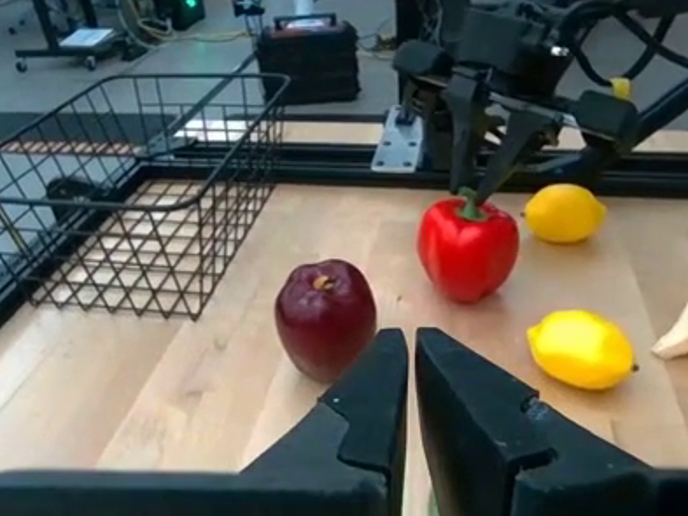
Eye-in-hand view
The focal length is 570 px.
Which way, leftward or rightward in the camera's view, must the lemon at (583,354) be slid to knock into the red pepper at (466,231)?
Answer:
Leftward.
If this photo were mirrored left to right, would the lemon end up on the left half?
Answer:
Yes.
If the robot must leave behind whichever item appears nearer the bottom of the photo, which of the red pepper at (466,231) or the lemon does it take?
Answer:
The red pepper.
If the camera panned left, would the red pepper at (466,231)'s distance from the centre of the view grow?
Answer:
Yes.
